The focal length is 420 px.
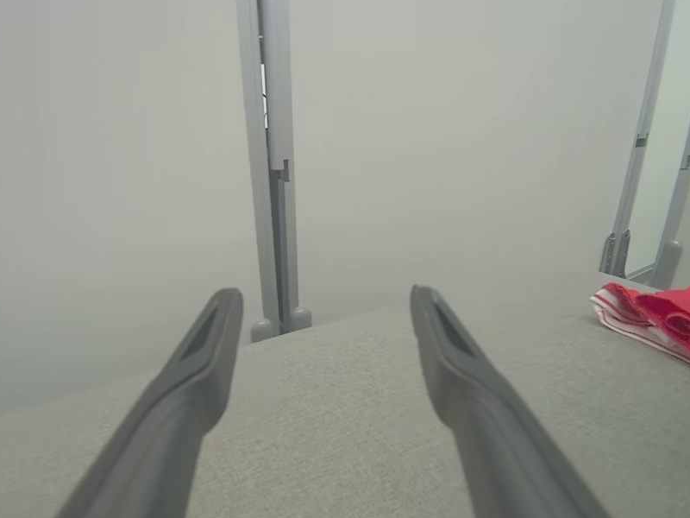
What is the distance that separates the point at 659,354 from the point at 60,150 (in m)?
0.665

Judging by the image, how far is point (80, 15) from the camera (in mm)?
469

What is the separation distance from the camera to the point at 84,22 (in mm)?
473

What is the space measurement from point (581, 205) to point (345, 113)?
711 millimetres

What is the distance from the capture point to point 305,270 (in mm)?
735

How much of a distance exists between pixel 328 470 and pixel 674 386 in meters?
0.277

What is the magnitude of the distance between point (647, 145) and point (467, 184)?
60.3 centimetres

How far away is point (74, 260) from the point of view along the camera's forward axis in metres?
0.536

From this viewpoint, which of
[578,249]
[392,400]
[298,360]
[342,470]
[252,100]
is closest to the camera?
[342,470]

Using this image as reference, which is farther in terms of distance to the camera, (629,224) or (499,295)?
(629,224)

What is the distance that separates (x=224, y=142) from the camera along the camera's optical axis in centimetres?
59.7

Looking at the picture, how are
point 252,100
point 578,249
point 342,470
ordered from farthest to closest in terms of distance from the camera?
1. point 578,249
2. point 252,100
3. point 342,470

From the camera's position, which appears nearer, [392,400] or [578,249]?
[392,400]

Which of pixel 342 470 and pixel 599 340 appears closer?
pixel 342 470

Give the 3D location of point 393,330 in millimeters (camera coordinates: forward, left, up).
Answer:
(424, -48, -71)

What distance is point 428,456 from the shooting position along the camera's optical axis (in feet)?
0.849

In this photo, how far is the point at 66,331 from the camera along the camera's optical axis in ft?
1.818

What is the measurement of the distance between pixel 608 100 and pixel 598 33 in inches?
6.28

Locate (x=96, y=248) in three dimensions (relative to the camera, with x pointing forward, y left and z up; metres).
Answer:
(0.545, 0.328, 0.014)

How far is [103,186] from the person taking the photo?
0.530 metres

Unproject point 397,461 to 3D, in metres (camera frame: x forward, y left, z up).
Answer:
(0.255, -0.031, -0.123)

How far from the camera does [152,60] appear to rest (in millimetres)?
521

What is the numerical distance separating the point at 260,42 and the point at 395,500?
59.4cm
